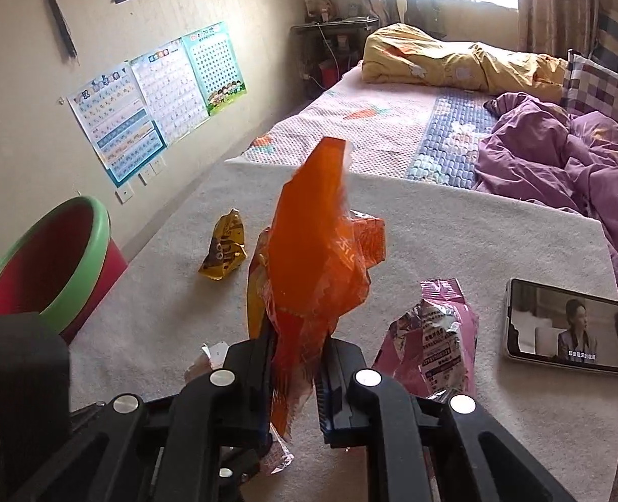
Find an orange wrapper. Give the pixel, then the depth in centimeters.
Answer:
(316,277), 7.8 centimeters

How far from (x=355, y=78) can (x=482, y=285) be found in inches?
63.26

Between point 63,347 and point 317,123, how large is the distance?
1.224 m

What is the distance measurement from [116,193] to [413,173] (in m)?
1.393

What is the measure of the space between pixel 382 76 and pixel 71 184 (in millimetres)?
1624

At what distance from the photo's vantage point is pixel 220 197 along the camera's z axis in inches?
14.86

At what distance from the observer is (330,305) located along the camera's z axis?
0.265 ft

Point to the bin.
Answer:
[53,266]

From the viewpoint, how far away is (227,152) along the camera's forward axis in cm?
198.3

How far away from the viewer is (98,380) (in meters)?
0.226

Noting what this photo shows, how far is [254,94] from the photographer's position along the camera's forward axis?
202.5 cm

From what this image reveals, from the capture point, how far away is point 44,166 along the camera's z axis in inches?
37.66

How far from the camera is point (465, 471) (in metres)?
0.046

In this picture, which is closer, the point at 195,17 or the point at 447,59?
the point at 447,59

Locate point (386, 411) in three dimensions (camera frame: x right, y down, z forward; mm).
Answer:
(18, 37, 63)

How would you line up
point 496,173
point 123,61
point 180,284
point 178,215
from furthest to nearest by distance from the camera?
point 123,61, point 496,173, point 178,215, point 180,284

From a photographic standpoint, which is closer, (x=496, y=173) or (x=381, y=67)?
(x=496, y=173)

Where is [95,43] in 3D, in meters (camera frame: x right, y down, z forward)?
(-0.986, -0.973, 0.939)

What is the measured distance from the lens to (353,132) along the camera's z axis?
1085mm
